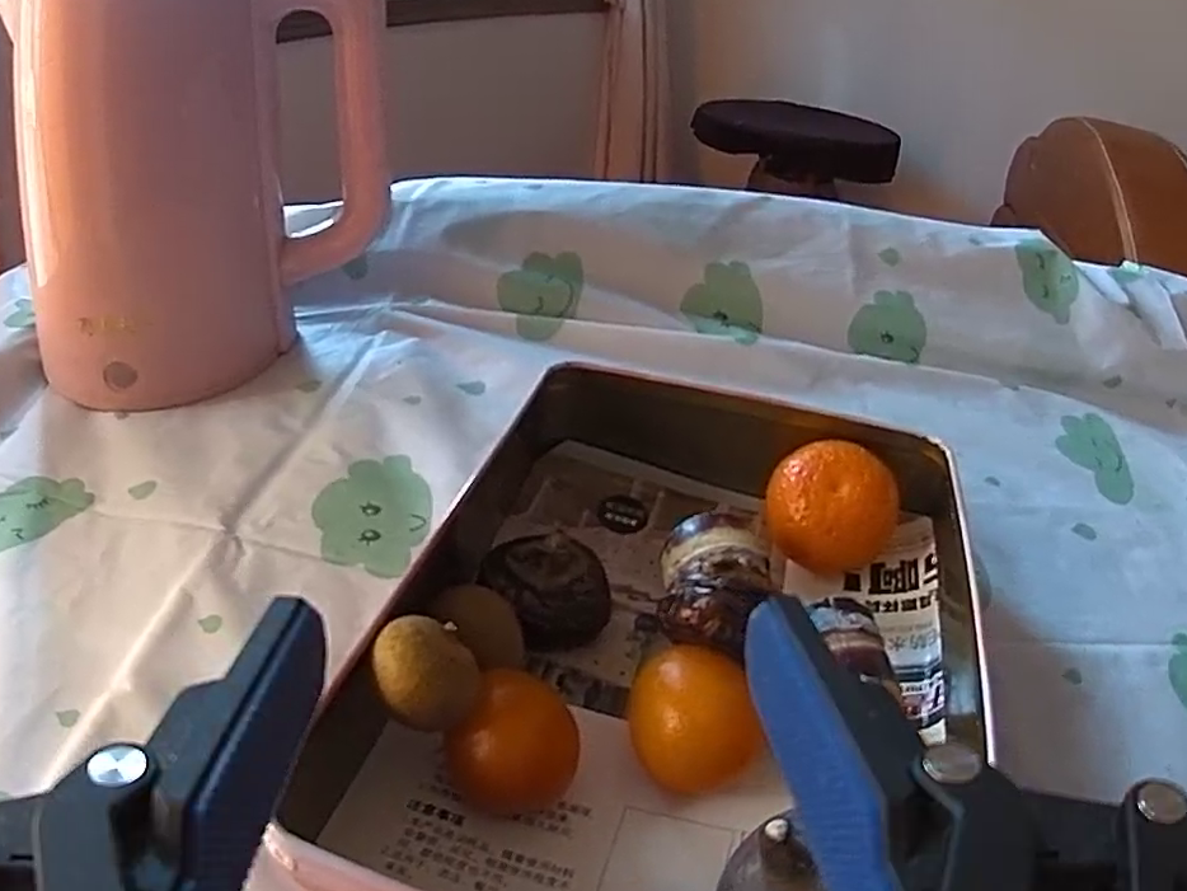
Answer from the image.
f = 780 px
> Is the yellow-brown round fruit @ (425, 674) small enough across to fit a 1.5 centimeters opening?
no
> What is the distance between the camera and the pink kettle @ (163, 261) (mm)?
313 millimeters
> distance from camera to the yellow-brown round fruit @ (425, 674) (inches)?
6.5 inches
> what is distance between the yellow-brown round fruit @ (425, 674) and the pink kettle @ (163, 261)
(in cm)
23.9 centimeters
